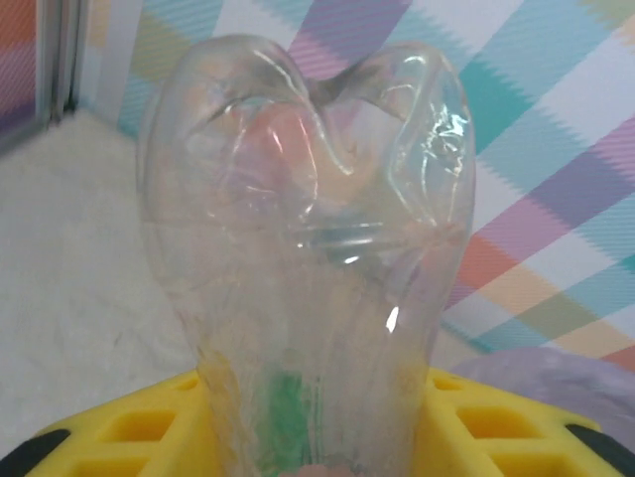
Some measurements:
The z-distance from the camera to pixel column 602, row 225 is 506 mm.
From where the picture was taken, pixel column 494, row 258 is about 584 mm away.
Looking at pixel column 89, row 417 and pixel column 110, row 322, what sits nearer the lens is pixel column 89, row 417.
